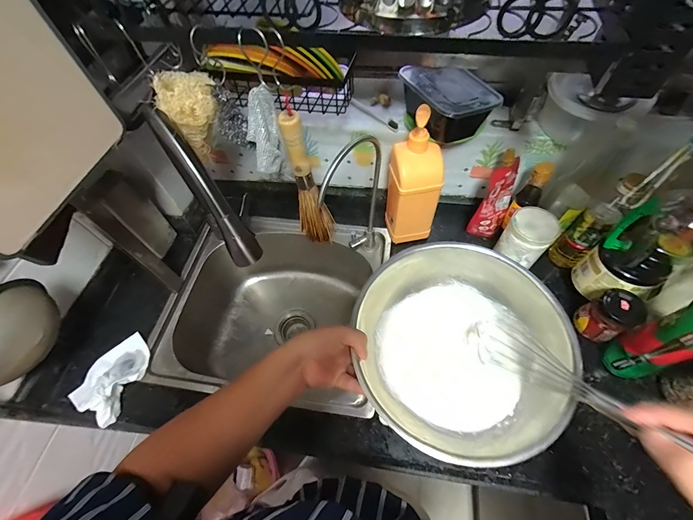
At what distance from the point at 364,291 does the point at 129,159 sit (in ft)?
1.611

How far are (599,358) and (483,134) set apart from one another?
0.457 metres

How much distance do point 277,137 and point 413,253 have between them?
24.7cm

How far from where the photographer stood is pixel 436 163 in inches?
22.12

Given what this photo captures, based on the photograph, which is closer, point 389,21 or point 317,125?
point 389,21

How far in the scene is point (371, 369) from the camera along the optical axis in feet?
1.347

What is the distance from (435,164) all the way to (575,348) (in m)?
0.356

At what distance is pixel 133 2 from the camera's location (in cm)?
39.4

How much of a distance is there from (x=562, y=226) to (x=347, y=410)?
21.09 inches

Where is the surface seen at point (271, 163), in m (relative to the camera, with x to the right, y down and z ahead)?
(-0.101, -0.129, 0.416)

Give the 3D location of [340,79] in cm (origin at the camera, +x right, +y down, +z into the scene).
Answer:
(-1.0, -26.6, 45.8)

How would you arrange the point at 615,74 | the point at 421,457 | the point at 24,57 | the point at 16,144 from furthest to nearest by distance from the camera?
the point at 421,457 > the point at 16,144 > the point at 615,74 > the point at 24,57

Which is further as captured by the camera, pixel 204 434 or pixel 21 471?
pixel 21 471

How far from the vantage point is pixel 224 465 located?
12.57 inches

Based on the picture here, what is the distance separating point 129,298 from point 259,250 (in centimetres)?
38.7

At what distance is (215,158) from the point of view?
721 millimetres

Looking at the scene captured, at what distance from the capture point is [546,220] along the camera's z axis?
60.4 cm

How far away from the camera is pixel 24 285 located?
0.474 m

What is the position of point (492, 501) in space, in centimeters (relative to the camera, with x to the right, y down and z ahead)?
(43.7, 72.1, 93.0)

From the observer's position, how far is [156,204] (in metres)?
0.666

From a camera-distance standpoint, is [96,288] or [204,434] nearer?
[204,434]

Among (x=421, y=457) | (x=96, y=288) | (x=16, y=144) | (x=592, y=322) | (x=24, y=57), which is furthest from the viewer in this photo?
(x=96, y=288)

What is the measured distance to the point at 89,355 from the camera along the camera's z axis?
60.3 centimetres
